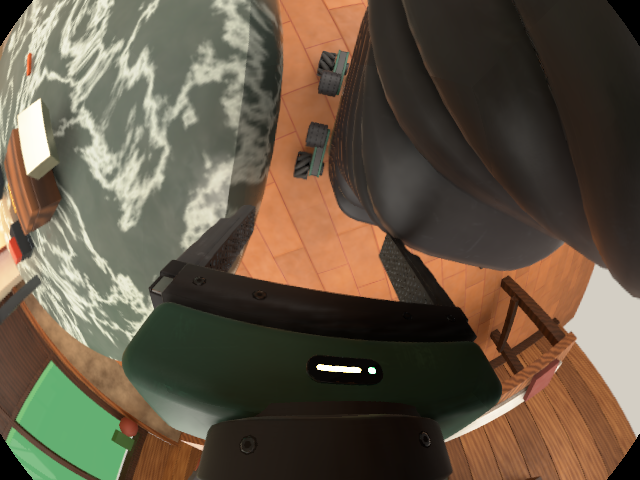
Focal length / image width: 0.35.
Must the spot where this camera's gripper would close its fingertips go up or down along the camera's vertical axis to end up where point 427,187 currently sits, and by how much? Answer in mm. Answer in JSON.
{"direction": "up", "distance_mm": 26}

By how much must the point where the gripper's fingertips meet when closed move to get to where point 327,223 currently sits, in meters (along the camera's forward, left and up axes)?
(0.919, -0.037, 0.075)

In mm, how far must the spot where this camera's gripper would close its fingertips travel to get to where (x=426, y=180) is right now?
94

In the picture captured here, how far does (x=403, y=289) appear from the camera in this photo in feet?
0.449

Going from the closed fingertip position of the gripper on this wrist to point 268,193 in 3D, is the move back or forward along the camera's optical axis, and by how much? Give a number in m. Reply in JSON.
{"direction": "forward", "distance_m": 0.848}

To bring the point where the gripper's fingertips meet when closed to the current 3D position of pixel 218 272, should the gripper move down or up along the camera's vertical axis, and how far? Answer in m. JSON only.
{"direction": "down", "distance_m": 0.018}

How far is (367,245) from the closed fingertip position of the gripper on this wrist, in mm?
1007

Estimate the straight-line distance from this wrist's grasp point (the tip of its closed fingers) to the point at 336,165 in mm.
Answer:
237

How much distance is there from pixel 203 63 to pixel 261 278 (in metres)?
1.175

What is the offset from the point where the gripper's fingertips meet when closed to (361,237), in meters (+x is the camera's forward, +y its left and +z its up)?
(0.955, -0.212, 0.006)

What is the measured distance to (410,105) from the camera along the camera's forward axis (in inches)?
3.05

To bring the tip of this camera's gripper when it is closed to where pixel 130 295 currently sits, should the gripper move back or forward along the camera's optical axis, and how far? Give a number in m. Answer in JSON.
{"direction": "forward", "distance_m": 0.087}

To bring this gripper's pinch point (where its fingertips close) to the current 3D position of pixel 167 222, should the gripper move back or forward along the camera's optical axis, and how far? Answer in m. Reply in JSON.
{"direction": "forward", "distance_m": 0.037}

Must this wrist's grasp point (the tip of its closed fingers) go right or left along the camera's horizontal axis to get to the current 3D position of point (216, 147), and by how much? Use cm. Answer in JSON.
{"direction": "left", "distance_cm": 10.1}

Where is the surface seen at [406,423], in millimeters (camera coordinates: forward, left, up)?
(30, -16, -34)

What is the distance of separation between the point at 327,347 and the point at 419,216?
0.122m

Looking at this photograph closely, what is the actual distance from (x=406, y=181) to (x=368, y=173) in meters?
0.026

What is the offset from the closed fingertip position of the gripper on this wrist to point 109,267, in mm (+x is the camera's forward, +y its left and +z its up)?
(64, 340, -51)

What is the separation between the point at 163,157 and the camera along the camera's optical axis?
0.624 feet

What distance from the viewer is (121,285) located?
26.4 centimetres
